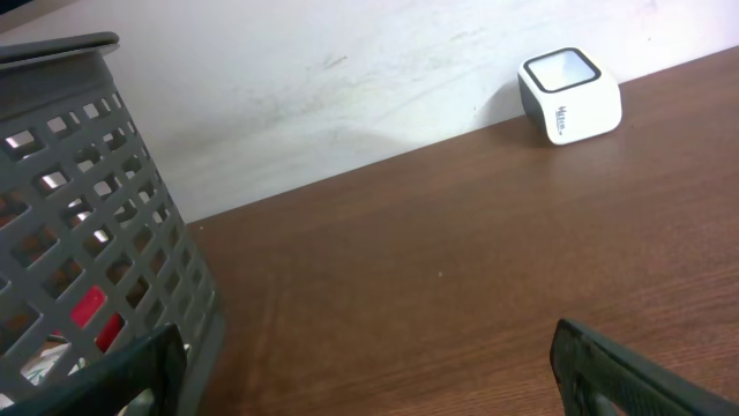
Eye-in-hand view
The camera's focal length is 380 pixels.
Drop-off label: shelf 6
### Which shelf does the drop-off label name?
shelf 6

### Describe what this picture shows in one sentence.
A grey plastic basket with a lattice side and a small white device sit on a brown wooden surface against a white wall, with dark gripper fingers at the bottom edge.

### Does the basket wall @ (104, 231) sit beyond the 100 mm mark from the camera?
yes

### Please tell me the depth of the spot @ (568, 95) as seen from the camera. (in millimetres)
I'd estimate 452 mm.

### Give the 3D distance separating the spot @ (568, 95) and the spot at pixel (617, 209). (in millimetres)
About 171 mm.

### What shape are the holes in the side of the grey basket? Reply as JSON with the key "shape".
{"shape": "diamond"}

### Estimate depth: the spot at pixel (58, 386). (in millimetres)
Depth: 65 mm.

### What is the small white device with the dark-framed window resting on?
the brown wooden surface

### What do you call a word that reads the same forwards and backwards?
a palindrome

